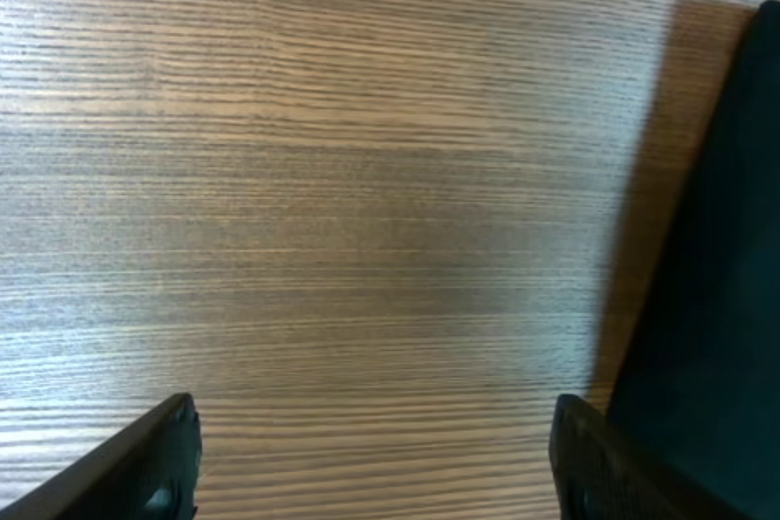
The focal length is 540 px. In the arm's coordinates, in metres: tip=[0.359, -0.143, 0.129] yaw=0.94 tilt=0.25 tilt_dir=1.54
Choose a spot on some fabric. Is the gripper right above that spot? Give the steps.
Fabric: pixel (760, 396)
Going straight down, the gripper lands at: (309, 208)
Gap right in the picture: about 0.210 m
Gap up in the picture: about -0.093 m
Picture right, in the arm's axes = (cos(yaw), sin(yaw)) = (cos(0.94), sin(0.94)) = (0.590, 0.808)
Picture up, in the arm's axes = (-sin(yaw), cos(yaw)) = (-0.808, 0.590)
Move = gap right * picture right + gap up * picture up = 0.210 * (0.590, 0.808) + (-0.093) * (-0.808, 0.590) = (0.199, 0.115) m
Target = tip + move = (0.359, -0.143) + (0.199, 0.115) = (0.558, -0.028) m
Distance to move = sqrt(0.199^2 + 0.115^2) = 0.230 m
Lined up (within 0.02 m)? 0.230 >= 0.02, so no
